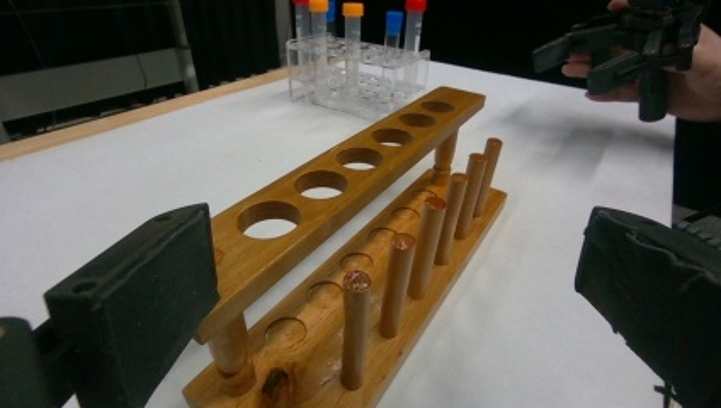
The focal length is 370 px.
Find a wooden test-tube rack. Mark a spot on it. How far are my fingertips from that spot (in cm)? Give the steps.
Where the fingertips would meet: at (394, 225), depth ≈ 11.2 cm
Wooden test-tube rack: at (274, 369), depth ≈ 15.8 cm
Ahead = object depth − fingertip depth = 15.8 − 11.2 = 4.6 cm
Right of the fingertips ≈ -4.7 cm
Down from the fingertips ≈ 6.5 cm
Total distance = √(ahead² + right² + down²) = √(4.6² + (-4.7)² + 6.5²) = 9.2 cm
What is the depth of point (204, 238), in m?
0.077
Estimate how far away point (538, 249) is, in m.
0.255
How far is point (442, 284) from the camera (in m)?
0.205
